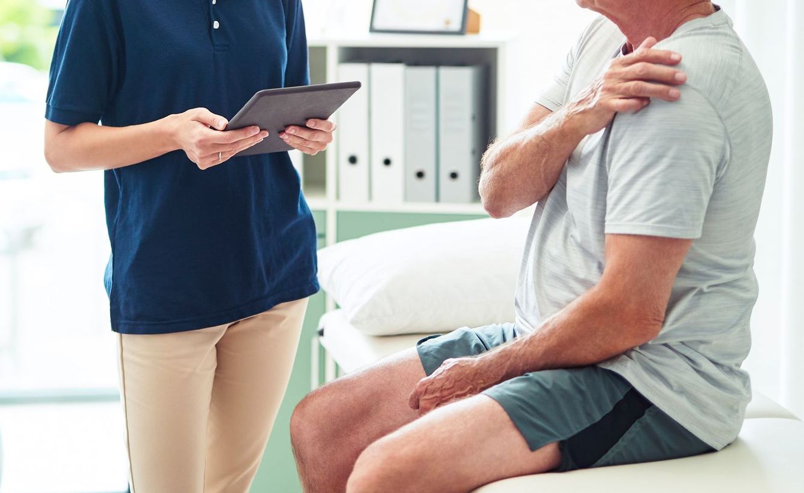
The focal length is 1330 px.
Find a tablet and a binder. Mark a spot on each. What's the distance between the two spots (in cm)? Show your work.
Tablet: pixel (289, 111), depth ≈ 222.0 cm
Binder: pixel (387, 131), depth ≈ 313.6 cm
Offset in the image plane ≈ 16.0 cm
Depth offset = 313.6 - 222.0 = 91.6 cm
Straight-line distance = √(offset in the image plane² + depth offset²) = √(16.0² + 91.6²) = 93.0 cm
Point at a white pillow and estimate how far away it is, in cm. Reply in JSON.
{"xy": [426, 276], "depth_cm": 269.9}
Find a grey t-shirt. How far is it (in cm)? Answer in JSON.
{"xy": [664, 200], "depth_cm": 196.5}
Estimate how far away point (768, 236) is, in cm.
273.6
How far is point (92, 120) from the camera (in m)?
2.25
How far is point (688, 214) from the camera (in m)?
1.96
